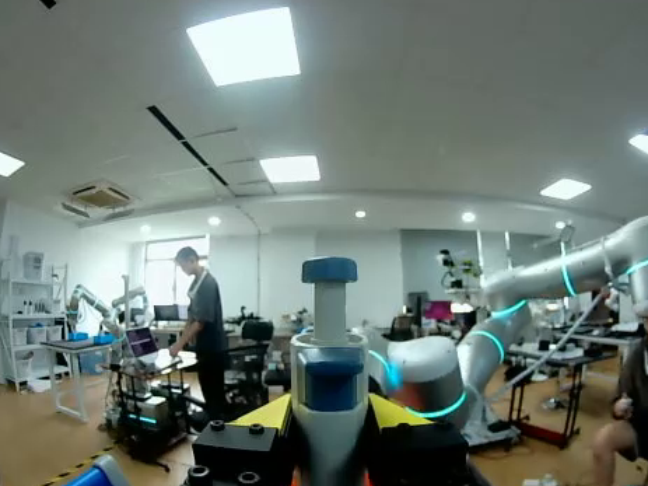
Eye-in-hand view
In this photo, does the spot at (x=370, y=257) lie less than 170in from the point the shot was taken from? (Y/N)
N.
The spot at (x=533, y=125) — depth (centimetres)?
201.0cm.
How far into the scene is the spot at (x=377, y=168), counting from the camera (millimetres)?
3304mm.
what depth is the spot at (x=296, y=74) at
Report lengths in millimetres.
1715mm.
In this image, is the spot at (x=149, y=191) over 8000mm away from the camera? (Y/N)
N.
